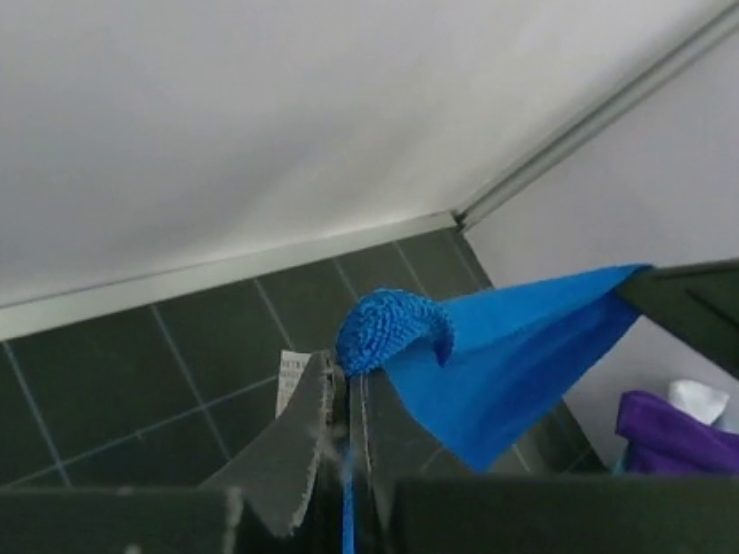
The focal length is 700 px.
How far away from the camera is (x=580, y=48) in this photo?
23.36 inches

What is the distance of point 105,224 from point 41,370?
4.02 inches

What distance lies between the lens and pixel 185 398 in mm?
488

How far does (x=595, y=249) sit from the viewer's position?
0.828 m

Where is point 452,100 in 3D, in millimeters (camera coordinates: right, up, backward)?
(64, 137, -543)

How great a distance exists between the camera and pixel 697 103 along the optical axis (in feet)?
2.414

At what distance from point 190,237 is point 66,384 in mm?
135

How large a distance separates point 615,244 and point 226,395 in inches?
20.11

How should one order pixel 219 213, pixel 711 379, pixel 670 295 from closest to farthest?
pixel 670 295 < pixel 219 213 < pixel 711 379

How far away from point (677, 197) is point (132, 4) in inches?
25.86

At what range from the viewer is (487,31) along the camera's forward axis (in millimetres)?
465

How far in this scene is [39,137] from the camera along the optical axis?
1.017ft

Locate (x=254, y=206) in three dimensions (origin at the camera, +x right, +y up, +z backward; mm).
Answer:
(-85, 52, -520)

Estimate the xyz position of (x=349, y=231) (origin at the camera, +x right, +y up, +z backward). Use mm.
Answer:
(-21, 46, -711)

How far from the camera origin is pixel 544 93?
652 millimetres

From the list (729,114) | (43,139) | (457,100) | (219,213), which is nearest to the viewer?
(43,139)

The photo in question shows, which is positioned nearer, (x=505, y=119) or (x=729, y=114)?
(x=505, y=119)

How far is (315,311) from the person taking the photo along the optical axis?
619 millimetres

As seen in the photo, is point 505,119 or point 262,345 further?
point 505,119

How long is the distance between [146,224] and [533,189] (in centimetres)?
54.2

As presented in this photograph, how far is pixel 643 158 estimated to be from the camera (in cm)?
77.7

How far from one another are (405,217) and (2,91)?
21.69 inches
